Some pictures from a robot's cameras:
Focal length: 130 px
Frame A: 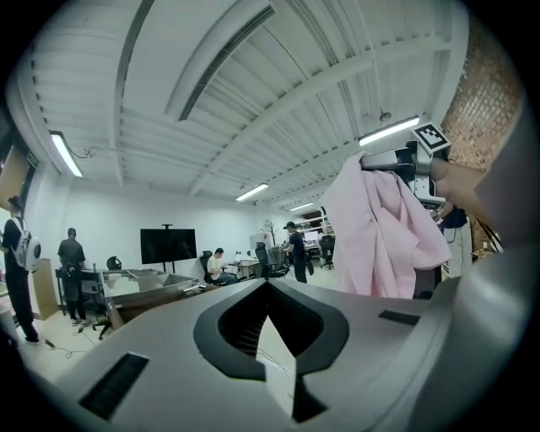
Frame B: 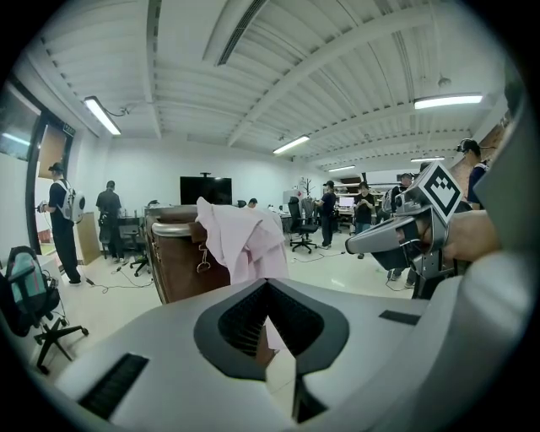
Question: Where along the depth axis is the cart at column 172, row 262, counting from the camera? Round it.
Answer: 0.2m.

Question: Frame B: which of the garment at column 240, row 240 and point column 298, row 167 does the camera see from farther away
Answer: Point column 298, row 167.

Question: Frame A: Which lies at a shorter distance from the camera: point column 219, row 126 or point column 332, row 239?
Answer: Point column 219, row 126.

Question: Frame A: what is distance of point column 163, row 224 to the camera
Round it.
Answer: 2.7m.

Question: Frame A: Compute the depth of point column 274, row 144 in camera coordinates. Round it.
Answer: 2.2m.

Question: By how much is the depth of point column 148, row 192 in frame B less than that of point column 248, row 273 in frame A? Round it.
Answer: 1.6m.

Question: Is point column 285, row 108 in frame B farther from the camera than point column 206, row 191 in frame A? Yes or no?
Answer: No.

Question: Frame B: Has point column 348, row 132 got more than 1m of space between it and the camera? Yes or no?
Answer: Yes.

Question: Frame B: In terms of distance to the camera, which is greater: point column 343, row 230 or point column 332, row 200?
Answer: Point column 343, row 230.

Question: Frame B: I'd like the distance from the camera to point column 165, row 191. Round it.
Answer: 2.6m.

